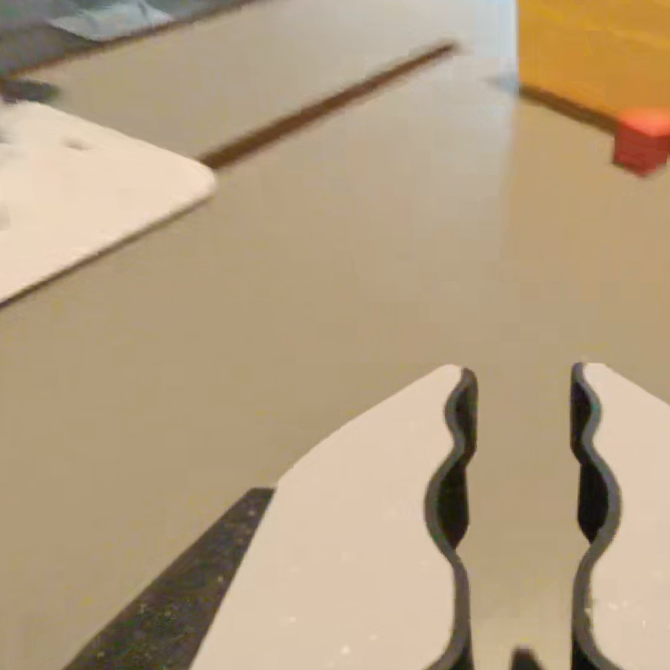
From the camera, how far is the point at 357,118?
1.486ft

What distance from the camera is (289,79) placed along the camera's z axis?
1.649 ft

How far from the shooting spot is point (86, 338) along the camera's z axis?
299 mm

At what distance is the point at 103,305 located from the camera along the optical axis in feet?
1.037

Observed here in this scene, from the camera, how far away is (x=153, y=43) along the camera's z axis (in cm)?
56.0
